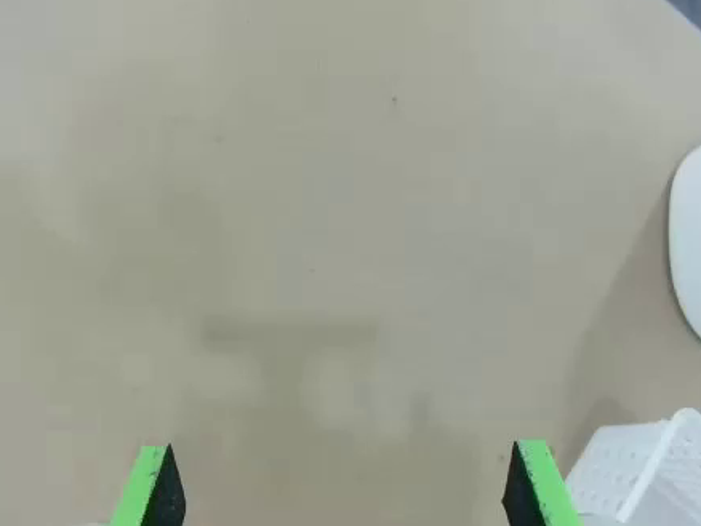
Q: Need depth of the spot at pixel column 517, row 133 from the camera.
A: about 11.6 inches
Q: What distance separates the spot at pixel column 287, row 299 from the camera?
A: about 10.4 inches
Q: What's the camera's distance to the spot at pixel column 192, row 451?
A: about 9.7 inches
